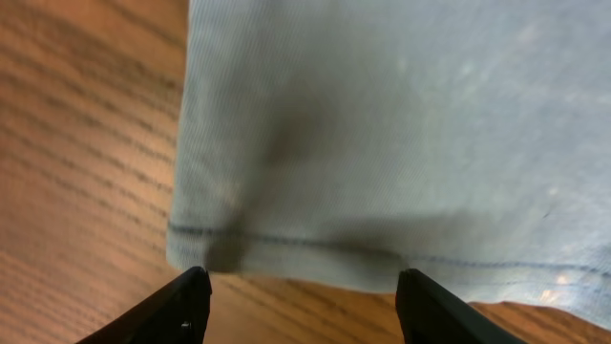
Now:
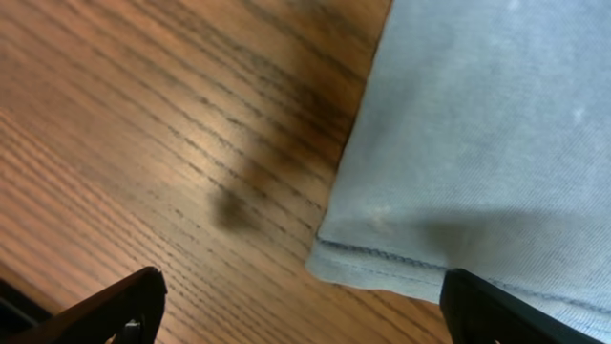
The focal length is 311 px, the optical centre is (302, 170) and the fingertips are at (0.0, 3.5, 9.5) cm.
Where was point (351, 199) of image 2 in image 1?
[195, 176]
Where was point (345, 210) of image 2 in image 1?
[190, 190]
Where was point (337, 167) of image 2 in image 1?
[175, 143]
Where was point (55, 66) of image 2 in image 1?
out of view
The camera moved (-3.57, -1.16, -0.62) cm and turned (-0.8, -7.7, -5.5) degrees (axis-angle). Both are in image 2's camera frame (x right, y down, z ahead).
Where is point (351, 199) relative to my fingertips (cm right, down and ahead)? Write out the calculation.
Same point in image 1: (195, 176)
Lens distortion: small
Without the rotation = (195, 176) rotated by (0.8, 7.7, 5.5) degrees = (240, 164)
Shift in x = 240 - 351 = -111 px
Pixels from centre = 240 - 302 = -62 px
Depth = (focal length × move right - pixels from centre × move ahead) / shift = (311 × (-3.57) - (-62) × (-0.62)) / (-111) = (-1110.27 - 38.44) / (-111) = -1148.71 / (-111) = 10.3 cm
Right of the camera = (x - centre x) × depth / focal length = (351 - 302) × 10.3 / 311 = 1.6 cm
Down from the camera = (y - centre y) × depth / focal length = (199 - 170) × 10.3 / 311 = 1.0 cm
From the fingertips = (right, down, depth) - fingertips = (1.6, 1.0, 10.3) - (0.0, 3.5, 9.5) = (1.6, -2.5, 0.8) cm
Between the fingers? no
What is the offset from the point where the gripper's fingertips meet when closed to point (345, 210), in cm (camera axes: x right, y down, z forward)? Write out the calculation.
Same point in image 1: (190, 190)
Lens distortion: small
Without the rotation = (190, 190) rotated by (0.8, 7.7, 5.5) degrees = (234, 177)
Shift in x = 234 - 345 = -111 px
Pixels from centre = 234 - 302 = -68 px
Depth = (focal length × move right - pixels from centre × move ahead) / shift = (311 × (-3.57) - (-68) × (-0.62)) / (-111) = (-1110.27 - 42.16) / (-111) = -1152.43 / (-111) = 10.4 cm
Right of the camera = (x - centre x) × depth / focal length = (345 - 302) × 10.4 / 311 = 1.4 cm
Down from the camera = (y - centre y) × depth / focal length = (210 - 170) × 10.4 / 311 = 1.3 cm
From the fingertips = (right, down, depth) - fingertips = (1.4, 1.3, 10.4) - (0.0, 3.5, 9.5) = (1.4, -2.2, 0.9) cm
Between the fingers? no
